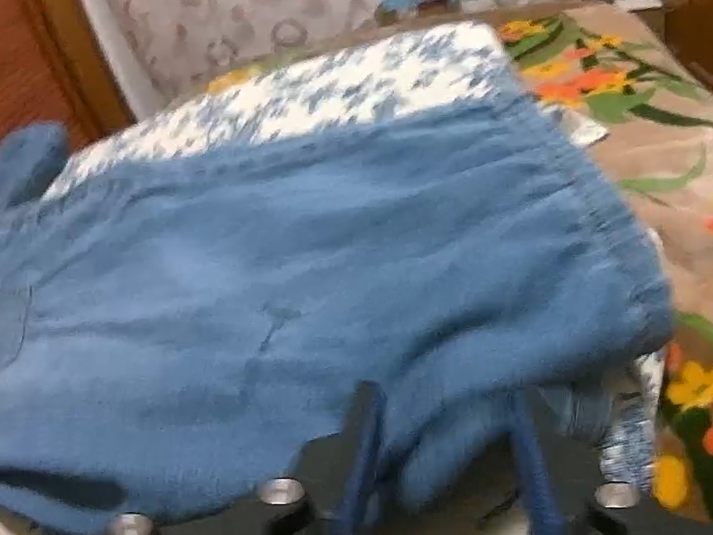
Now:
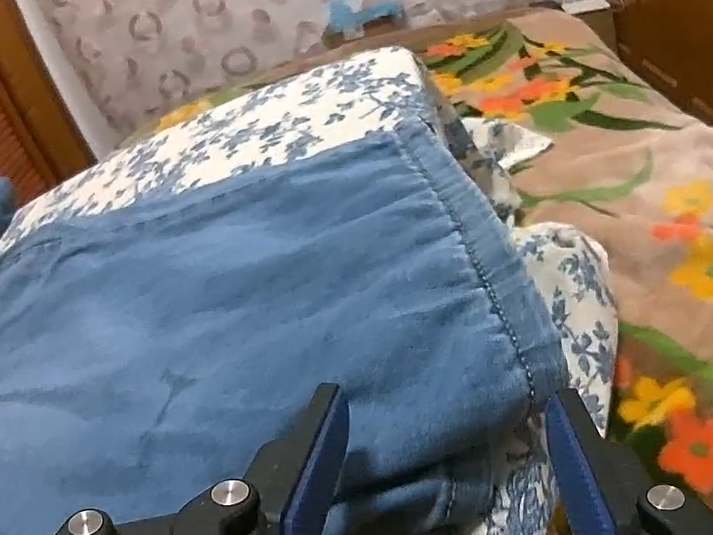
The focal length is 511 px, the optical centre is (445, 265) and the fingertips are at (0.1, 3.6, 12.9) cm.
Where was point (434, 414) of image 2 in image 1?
[563, 341]
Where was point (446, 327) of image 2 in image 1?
[568, 266]
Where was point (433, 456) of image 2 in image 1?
[561, 383]
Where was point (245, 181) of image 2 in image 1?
[336, 134]
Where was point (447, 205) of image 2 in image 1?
[558, 163]
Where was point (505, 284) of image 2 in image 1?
[620, 234]
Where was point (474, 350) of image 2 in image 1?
[596, 287]
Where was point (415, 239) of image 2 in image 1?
[529, 192]
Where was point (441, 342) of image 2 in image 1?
[564, 278]
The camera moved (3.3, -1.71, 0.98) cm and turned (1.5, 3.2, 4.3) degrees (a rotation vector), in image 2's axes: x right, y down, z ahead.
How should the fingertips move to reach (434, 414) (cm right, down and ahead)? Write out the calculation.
In image 1: (563, 341)
Lens distortion: small
Without the rotation = (563, 341) rotated by (-1.5, -3.2, -4.3) degrees = (540, 346)
Shift in x = 540 - 434 = 106 px
Pixels from centre = 540 - 445 = 95 px
Depth = (focal length · move right - pixels from centre · move ahead) / shift = (511 · 3.3 - 95 · 0.98) / 106 = (1686.3 - 93.1) / 106 = 1593.2 / 106 = 15.0 cm
Right of the camera ≈ -0.3 cm
Down from the camera ≈ 4.6 cm
From the fingertips = (right, down, depth) - fingertips = (-0.3, 4.6, 15.0) - (0.1, 3.6, 12.9) = (-0.4, 1.0, 2.1) cm
If I closed now, would that point be between the fingertips? no
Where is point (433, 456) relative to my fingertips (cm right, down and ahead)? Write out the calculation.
In image 1: (561, 383)
Lens distortion: small
Without the rotation = (561, 383) rotated by (-1.5, -3.2, -4.3) degrees = (541, 388)
Shift in x = 541 - 433 = 108 px
Pixels from centre = 541 - 445 = 96 px
Depth = (focal length · move right - pixels from centre · move ahead) / shift = (511 · 3.3 - 96 · 0.98) / 108 = (1686.3 - 94.08) / 108 = 1592.22 / 108 = 14.7 cm
Right of the camera ≈ -0.4 cm
Down from the camera ≈ 5.8 cm
From the fingertips = (right, down, depth) - fingertips = (-0.4, 5.8, 14.7) - (0.1, 3.6, 12.9) = (-0.5, 2.2, 1.8) cm
If I closed now, would that point be between the fingertips? no
